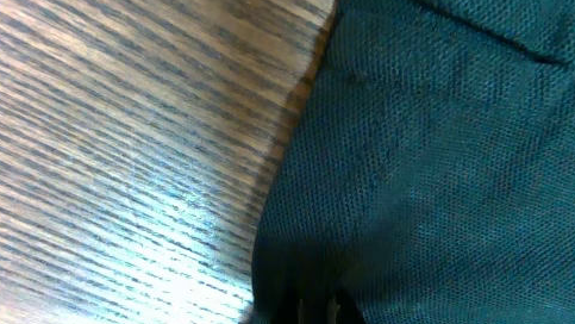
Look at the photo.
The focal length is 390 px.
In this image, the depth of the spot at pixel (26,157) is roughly 4 in.
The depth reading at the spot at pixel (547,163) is 3 in.
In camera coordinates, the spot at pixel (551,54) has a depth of 3 in.
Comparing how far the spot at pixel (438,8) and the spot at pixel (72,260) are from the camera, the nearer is the spot at pixel (438,8).
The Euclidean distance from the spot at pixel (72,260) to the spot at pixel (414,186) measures 3 in.
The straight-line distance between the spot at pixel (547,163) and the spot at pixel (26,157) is 5 in.
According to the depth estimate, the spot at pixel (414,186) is 4 in from the camera.
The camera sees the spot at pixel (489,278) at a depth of 4 in.
